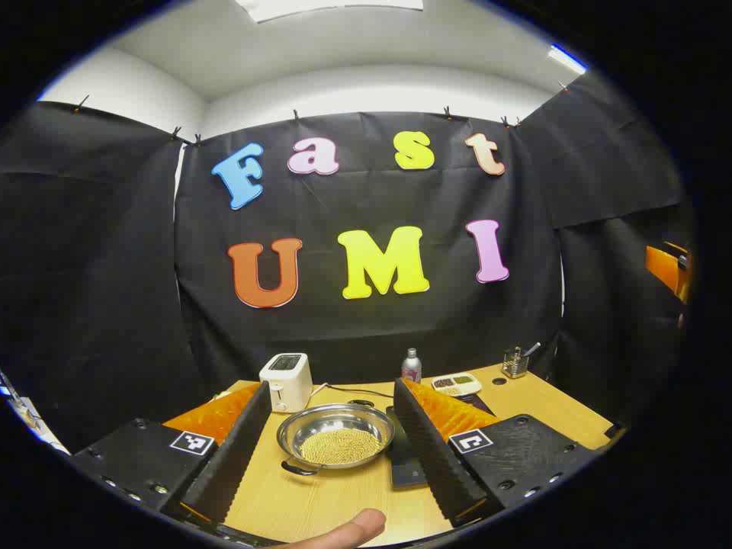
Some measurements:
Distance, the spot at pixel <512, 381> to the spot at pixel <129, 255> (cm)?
149.8 cm.
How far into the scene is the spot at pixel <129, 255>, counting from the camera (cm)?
60.5 cm.
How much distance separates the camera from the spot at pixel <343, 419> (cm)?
50.7 cm.
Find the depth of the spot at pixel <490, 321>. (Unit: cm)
96.0 cm.
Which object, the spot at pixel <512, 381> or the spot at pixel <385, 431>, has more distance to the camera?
The spot at pixel <512, 381>.
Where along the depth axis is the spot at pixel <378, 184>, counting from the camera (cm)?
99.0 cm.
